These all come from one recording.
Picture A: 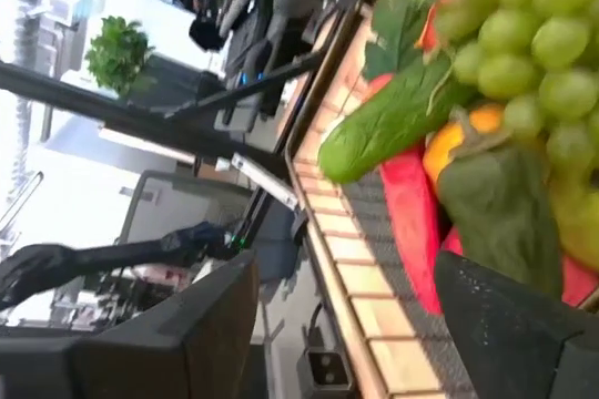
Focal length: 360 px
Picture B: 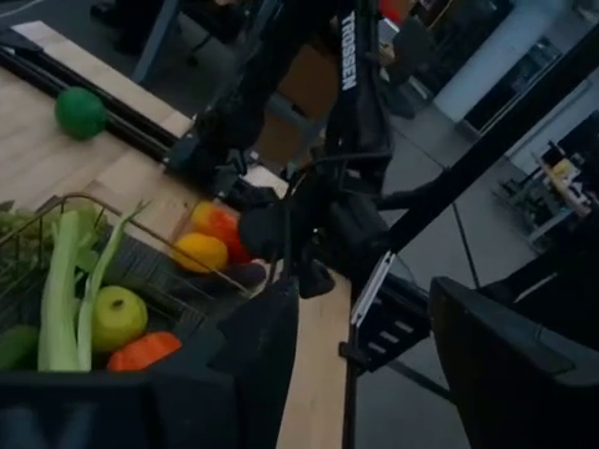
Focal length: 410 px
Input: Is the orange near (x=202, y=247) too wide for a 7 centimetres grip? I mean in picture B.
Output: no
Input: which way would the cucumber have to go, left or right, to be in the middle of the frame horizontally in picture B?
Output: right
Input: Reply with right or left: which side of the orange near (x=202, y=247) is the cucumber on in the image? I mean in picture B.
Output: left
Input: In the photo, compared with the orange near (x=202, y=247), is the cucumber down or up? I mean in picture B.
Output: down
